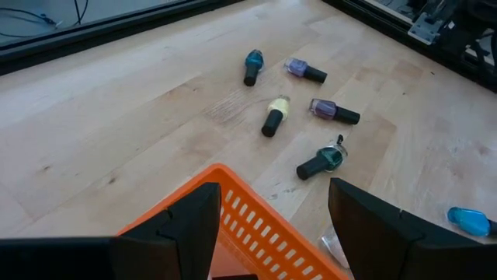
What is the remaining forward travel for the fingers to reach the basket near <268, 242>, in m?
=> 0.043 m.
